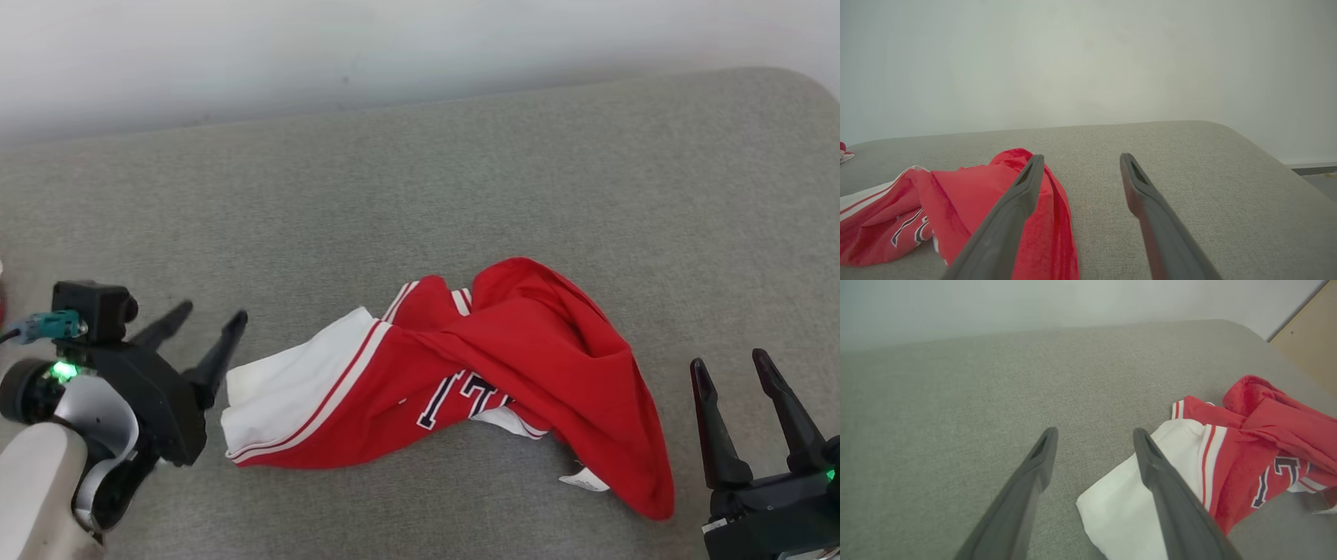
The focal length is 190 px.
Prompt: Which of the spot at pixel (1140, 376) and the garment at (1229, 452) is the camera farther from? Answer in JSON.
Response: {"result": "spot at pixel (1140, 376)"}

Prompt: Which one's nearer, the spot at pixel (1106, 345) or the spot at pixel (966, 466)? Answer in JSON.
Response: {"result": "spot at pixel (966, 466)"}

Prompt: How far away from the viewer does the spot at pixel (1145, 404) sit in centimetres? Round it. Answer in JSON.
Response: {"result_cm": 24}

Prompt: Which of the two, the spot at pixel (883, 529) or the spot at pixel (1169, 308), is further from the camera? Answer in JSON.
Response: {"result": "spot at pixel (1169, 308)"}

Prompt: Where along the depth axis is the spot at pixel (1094, 461), counting from the camera in centimetres? Round it. Answer in JSON.
Response: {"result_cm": 18}

Prompt: Tell me how far it is between the garment at (1229, 452) and the spot at pixel (1094, 461). Give it in centimetres. Round it. Answer in JSON.
Response: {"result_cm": 12}

